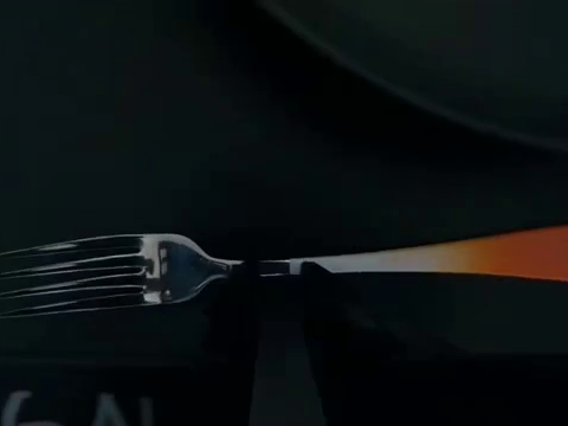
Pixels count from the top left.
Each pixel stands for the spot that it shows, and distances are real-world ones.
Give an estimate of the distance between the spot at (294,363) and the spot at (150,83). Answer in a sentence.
The actual distance between the spot at (294,363) and the spot at (150,83) is close to 91 mm.

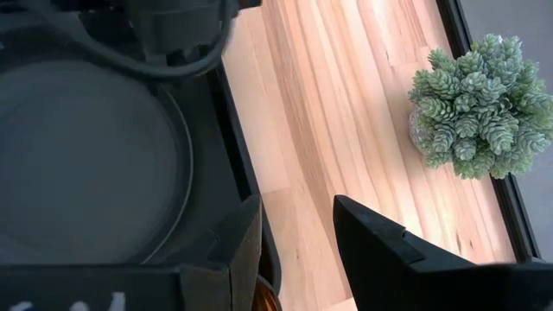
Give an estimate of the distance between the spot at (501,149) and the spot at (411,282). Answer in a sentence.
The actual distance between the spot at (501,149) and the spot at (411,282) is close to 294 mm.

